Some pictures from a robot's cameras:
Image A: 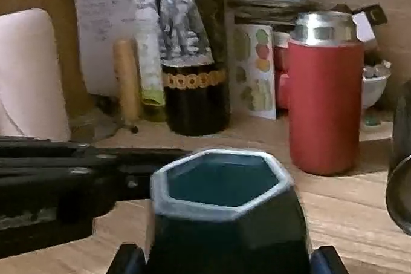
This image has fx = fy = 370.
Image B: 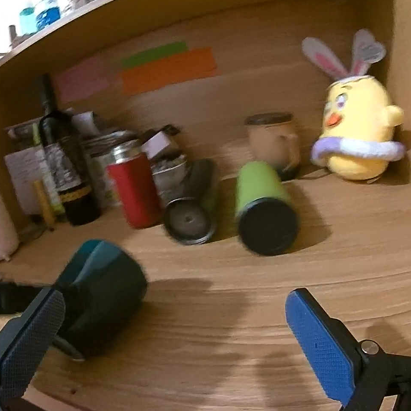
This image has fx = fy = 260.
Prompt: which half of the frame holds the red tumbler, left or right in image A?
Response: Right

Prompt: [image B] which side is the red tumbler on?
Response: Left

